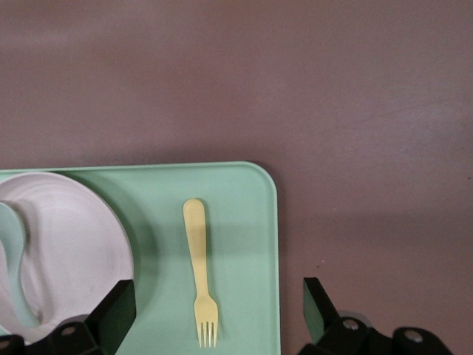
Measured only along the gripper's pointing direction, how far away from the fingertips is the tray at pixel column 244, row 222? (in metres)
About 0.132 metres.
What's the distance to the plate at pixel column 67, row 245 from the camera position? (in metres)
About 0.321 metres.
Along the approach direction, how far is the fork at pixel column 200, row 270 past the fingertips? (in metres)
About 0.135 metres.
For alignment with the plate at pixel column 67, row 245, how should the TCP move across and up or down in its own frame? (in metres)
Left: 0.181 metres, then down: 0.033 metres.
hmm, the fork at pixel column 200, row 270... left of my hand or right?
Left.
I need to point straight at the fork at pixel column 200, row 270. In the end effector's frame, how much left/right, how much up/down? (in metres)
Left: 0.028 metres, then down: 0.054 metres.
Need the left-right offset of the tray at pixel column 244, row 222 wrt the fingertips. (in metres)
Right: 0.018 metres.
